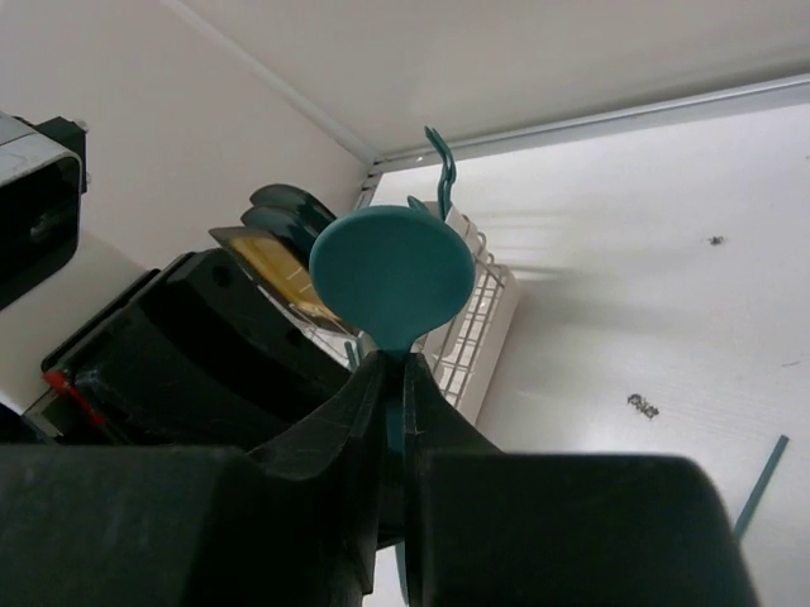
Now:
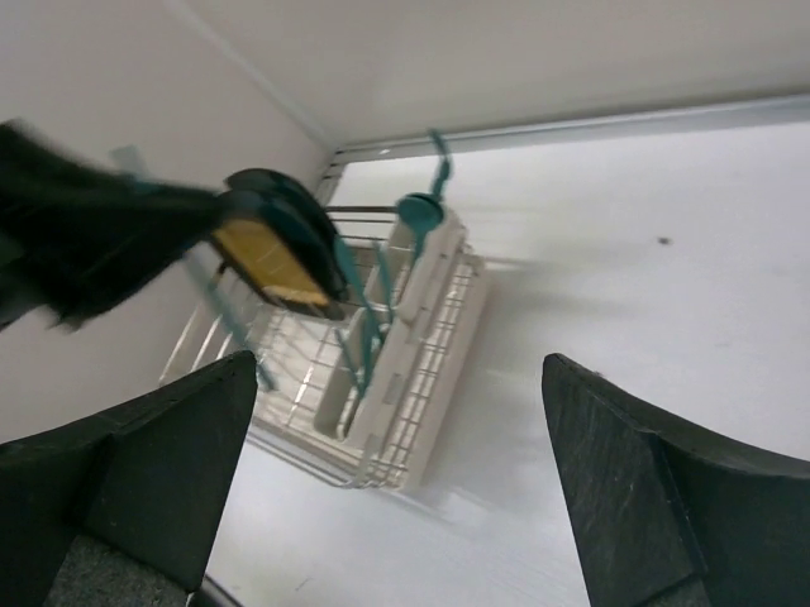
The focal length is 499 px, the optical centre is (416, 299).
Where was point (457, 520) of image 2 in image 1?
hidden
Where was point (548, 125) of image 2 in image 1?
[585, 119]
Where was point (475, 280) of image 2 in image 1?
[500, 291]
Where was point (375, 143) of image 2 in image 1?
[409, 151]
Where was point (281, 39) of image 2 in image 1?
[306, 53]
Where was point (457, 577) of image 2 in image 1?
out of view
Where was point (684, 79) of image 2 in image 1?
[738, 51]
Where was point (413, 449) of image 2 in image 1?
hidden
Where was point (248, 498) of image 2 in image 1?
hidden
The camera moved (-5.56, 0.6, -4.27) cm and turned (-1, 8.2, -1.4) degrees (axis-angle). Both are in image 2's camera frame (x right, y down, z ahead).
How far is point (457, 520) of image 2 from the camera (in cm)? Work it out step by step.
In image 1: hidden, so can't triangulate
Estimated depth ≈ 52.5 cm
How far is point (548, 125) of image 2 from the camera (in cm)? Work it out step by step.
In image 1: (585, 119)
Lens distortion: small
With the camera's turn undone = (585, 119) rotated by (1, -8.2, 1.4) degrees = (514, 119)
Shift in x = 514 − 548 = -34 px
Pixels from centre = 514 − 416 = 98 px
Depth = (focal length × move right − pixels from centre × move ahead) ÷ shift = (499 × (-5.56) − 98 × (-4.27)) ÷ (-34) = (-2774.44 − (-418.46)) ÷ (-34) = -2355.98 ÷ (-34) = 69.3 cm
